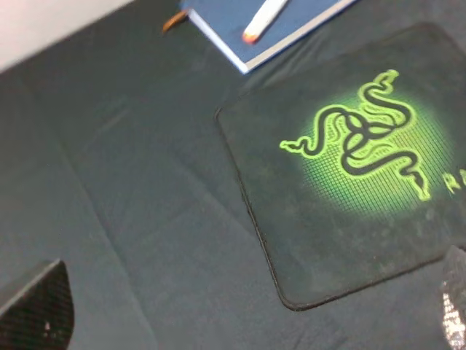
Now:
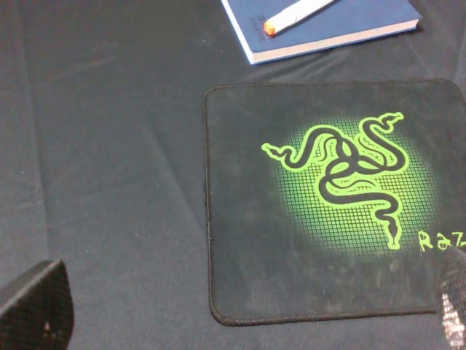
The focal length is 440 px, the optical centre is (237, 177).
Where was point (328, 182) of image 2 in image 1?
[348, 158]
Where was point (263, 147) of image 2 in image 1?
[281, 145]
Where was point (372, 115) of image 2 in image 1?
[368, 81]
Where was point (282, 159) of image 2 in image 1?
[301, 150]
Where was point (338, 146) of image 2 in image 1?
[347, 122]
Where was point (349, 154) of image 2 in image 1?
[359, 125]
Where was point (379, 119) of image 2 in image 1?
[376, 83]
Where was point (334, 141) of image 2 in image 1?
[342, 117]
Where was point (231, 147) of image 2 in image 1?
[253, 155]
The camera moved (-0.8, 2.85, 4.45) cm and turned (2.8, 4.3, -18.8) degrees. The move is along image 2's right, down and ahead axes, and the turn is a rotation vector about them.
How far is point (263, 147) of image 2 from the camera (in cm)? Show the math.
In image 1: (281, 145)
Lens distortion: small
Without the rotation = (281, 145) rotated by (-2.8, -4.3, 18.8) degrees = (253, 177)
Parallax in y = 177 - 147 = 30 px
Pixels from centre = 177 - 177 = 0 px
Depth = (focal length * move down - pixels from centre * move ahead) / parallax = (440 * 2.85 - 0 * 4.45) / 30 = (1254 - 0) / 30 = 1254 / 30 = 41.8 cm
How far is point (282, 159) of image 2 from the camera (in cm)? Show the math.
In image 1: (301, 150)
Lens distortion: small
Without the rotation = (301, 150) rotated by (-2.8, -4.3, 18.8) degrees = (270, 188)
Parallax in y = 188 - 159 = 29 px
Pixels from centre = 188 - 177 = 11 px
Depth = (focal length * move down - pixels from centre * move ahead) / parallax = (440 * 2.85 - 11 * 4.45) / 29 = (1254 - 48.95) / 29 = 1205.05 / 29 = 41.6 cm
